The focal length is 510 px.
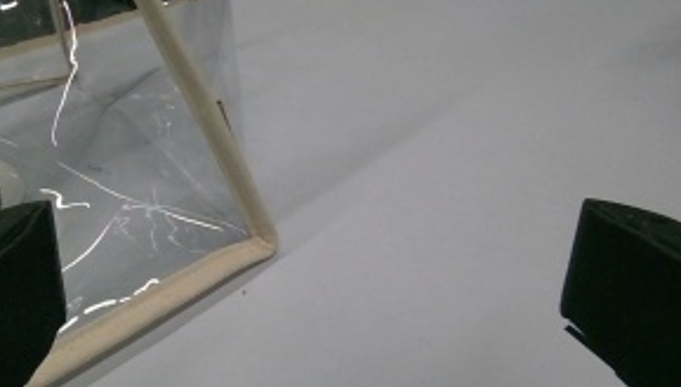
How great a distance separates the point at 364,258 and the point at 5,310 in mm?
136

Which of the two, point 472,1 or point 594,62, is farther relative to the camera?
point 472,1

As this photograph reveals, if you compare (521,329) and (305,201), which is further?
(305,201)

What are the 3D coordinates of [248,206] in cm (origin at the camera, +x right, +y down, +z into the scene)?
(-3.5, 0.5, 19.0)

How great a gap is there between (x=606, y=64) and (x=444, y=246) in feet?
0.733

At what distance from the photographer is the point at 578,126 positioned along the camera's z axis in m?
0.282

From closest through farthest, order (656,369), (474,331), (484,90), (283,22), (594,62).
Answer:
(656,369), (474,331), (484,90), (594,62), (283,22)

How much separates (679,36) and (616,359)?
38.8 centimetres

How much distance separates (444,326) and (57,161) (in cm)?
20.0

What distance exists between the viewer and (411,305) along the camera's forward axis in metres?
0.173

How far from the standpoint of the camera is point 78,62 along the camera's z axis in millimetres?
349

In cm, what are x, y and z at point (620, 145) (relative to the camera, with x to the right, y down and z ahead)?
(13.4, -2.3, 26.6)

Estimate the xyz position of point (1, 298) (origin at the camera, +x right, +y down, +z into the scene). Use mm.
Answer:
(-48, 15, 66)

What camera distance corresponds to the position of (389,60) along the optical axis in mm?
355

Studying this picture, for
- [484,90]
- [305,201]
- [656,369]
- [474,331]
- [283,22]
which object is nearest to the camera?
[656,369]

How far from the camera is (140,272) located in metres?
0.181

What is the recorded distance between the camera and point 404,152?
10.08 inches

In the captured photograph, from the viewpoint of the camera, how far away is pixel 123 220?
0.676 feet

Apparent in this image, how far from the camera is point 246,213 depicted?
0.628 ft

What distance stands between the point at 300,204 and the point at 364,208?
27mm

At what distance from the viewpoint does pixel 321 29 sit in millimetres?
408

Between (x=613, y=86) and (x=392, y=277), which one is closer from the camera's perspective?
(x=392, y=277)

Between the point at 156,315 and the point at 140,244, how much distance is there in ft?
0.148
